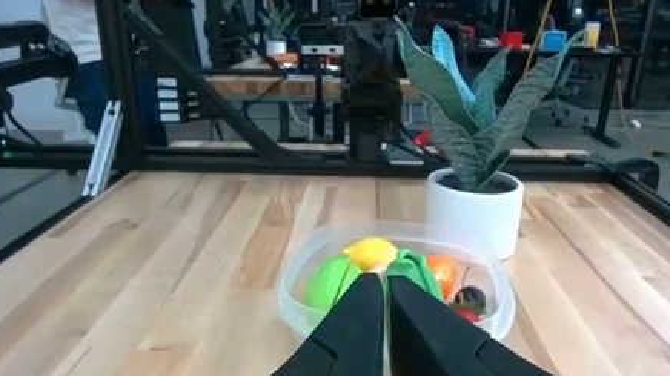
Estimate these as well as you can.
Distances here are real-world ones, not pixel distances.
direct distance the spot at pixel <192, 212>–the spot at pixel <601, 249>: 47.1cm
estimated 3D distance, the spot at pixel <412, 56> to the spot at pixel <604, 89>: 448.5cm
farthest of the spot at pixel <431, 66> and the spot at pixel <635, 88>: The spot at pixel <635, 88>
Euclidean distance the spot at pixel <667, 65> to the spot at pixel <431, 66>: 483.2cm
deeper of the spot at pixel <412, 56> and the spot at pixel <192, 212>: The spot at pixel <192, 212>
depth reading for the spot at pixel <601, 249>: 52.5cm
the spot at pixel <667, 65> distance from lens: 427.5cm
